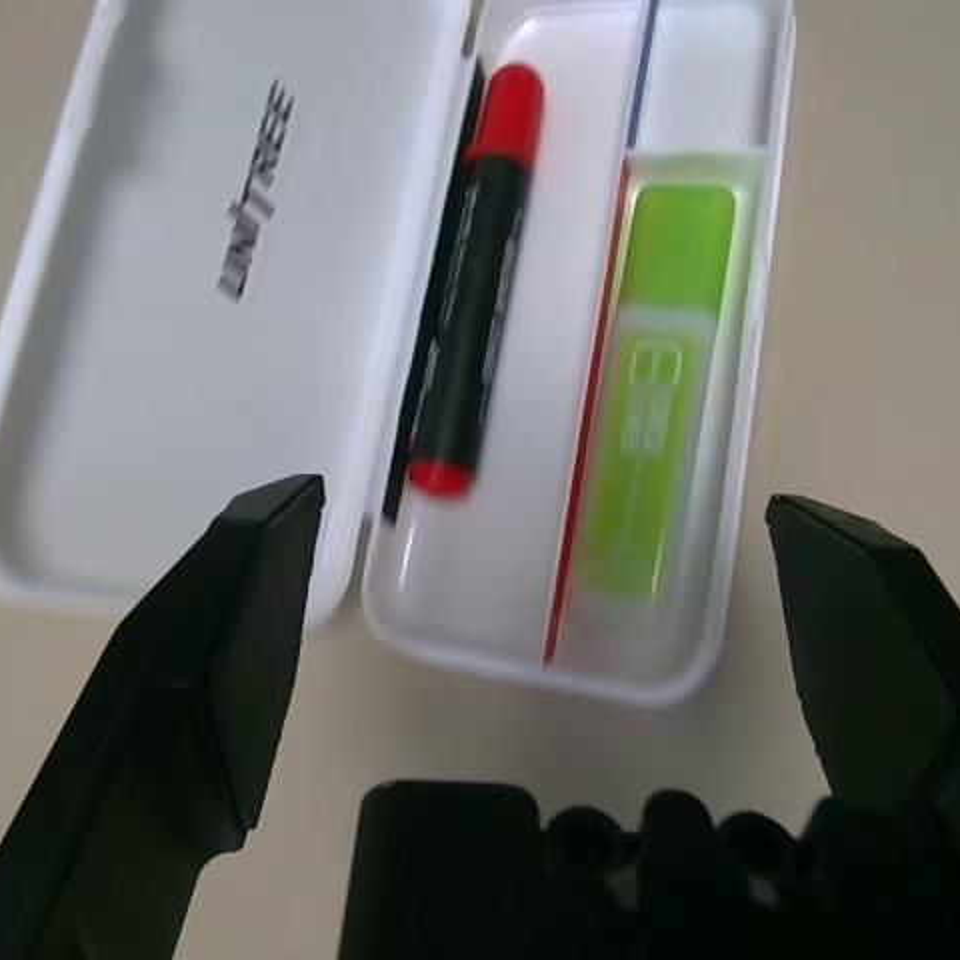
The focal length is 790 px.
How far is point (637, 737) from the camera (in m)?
0.183
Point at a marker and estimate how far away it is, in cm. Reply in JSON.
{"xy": [499, 159], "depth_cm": 21.4}
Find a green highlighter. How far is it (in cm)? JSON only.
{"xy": [645, 435], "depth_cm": 19.0}
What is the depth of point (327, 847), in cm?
19.7
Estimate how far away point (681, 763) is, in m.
0.179
